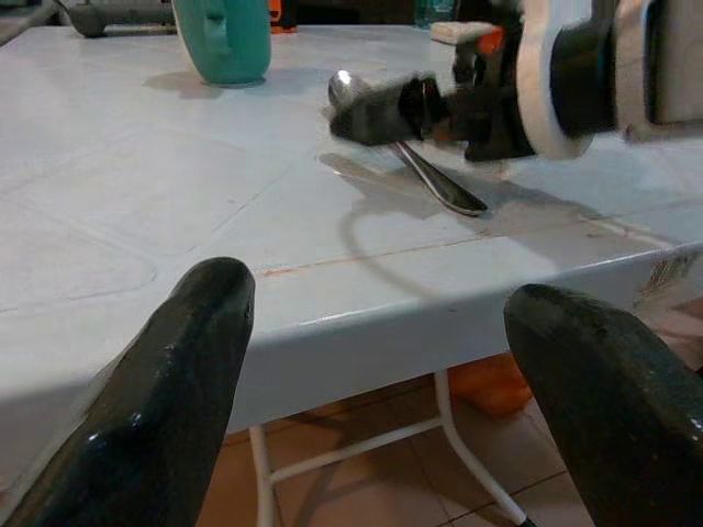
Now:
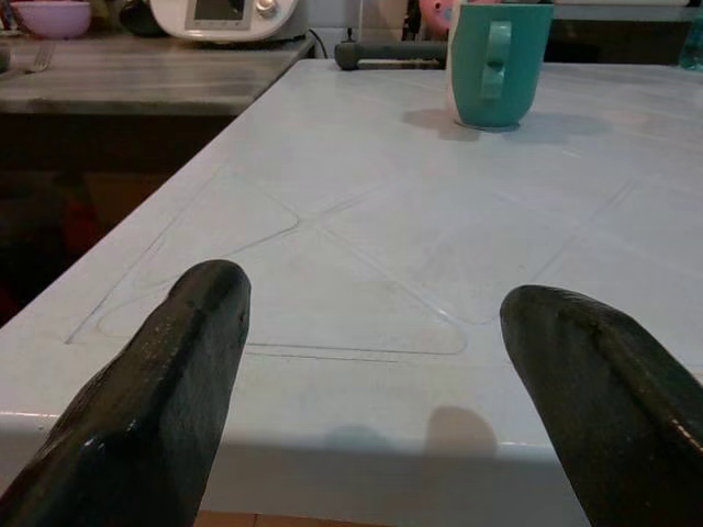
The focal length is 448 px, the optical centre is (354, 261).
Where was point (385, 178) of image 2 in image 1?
[107, 141]
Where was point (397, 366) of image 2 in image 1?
[73, 309]
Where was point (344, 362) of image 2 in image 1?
[10, 319]
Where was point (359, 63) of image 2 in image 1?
[106, 30]
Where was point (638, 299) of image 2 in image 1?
[329, 210]
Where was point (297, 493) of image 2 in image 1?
out of view
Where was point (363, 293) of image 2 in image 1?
[51, 251]
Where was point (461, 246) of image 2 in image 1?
[175, 192]
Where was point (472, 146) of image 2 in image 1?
[212, 103]
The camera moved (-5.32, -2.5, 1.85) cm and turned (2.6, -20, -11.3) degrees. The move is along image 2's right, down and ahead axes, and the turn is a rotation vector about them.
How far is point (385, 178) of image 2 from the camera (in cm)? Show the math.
Match in image 1: (107, 141)
Lens distortion: small
Without the rotation = (107, 141) rotated by (-2.6, 20, 11.3) degrees = (307, 148)
Shift in x = 307 - 385 = -78 px
Pixels from centre = 307 - 354 = -47 px
Depth = (focal length · move right - pixels from centre · move ahead) / shift = (448 · (-5.32) - (-47) · 1.85) / (-78) = (-2383.36 - (-86.95)) / (-78) = -2296.41 / (-78) = 29.4 cm
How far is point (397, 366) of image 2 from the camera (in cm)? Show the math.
Match in image 1: (73, 309)
Lens distortion: small
Without the rotation = (73, 309) rotated by (-2.6, 20, 11.3) degrees = (252, 287)
Shift in x = 252 - 397 = -145 px
Pixels from centre = 252 - 354 = -102 px
Depth = (focal length · move right - pixels from centre · move ahead) / shift = (448 · (-5.32) - (-102) · 1.85) / (-145) = (-2383.36 - (-188.7)) / (-145) = -2194.66 / (-145) = 15.1 cm
